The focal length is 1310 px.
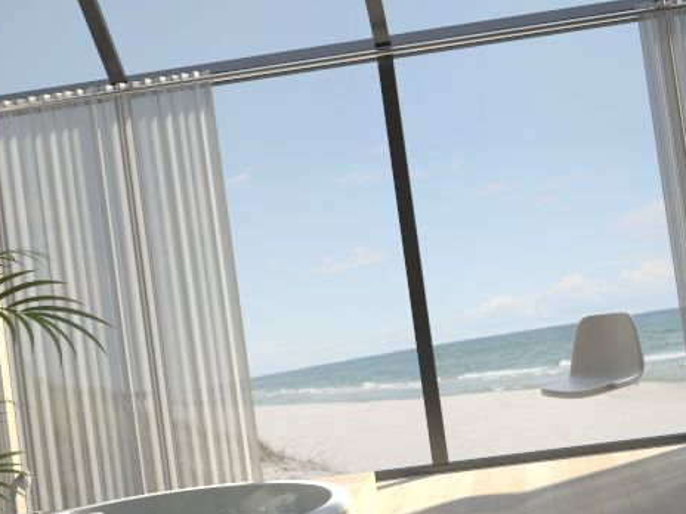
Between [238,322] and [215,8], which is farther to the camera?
[215,8]

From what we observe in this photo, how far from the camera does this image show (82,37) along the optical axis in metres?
16.0

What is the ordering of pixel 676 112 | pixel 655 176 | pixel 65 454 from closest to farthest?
pixel 676 112 < pixel 65 454 < pixel 655 176

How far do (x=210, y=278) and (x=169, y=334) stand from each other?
1.14 feet

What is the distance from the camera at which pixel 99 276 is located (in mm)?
6477

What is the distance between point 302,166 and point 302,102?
812 millimetres

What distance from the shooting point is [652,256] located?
16170 mm

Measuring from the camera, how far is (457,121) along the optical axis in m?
16.6

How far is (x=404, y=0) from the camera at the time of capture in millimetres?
16677

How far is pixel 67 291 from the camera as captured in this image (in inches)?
255

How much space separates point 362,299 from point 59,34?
4922 millimetres

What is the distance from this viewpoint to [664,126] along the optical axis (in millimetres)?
6096

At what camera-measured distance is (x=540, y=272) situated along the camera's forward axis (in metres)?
16.5

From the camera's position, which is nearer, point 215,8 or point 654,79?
point 654,79

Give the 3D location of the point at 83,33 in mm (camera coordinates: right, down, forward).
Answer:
(-3144, -2723, 15999)

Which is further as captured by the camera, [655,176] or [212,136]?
[655,176]

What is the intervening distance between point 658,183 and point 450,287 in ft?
9.56

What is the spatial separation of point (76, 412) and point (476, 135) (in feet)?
35.3

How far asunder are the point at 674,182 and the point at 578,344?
90 cm

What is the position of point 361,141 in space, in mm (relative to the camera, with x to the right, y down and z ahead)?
(239, -1482, 16667)

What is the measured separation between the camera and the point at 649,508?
478 cm

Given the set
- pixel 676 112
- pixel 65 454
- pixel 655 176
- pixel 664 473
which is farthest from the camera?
pixel 655 176

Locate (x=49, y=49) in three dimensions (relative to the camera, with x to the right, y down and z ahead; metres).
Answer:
(-3.51, -2.49, 15.80)
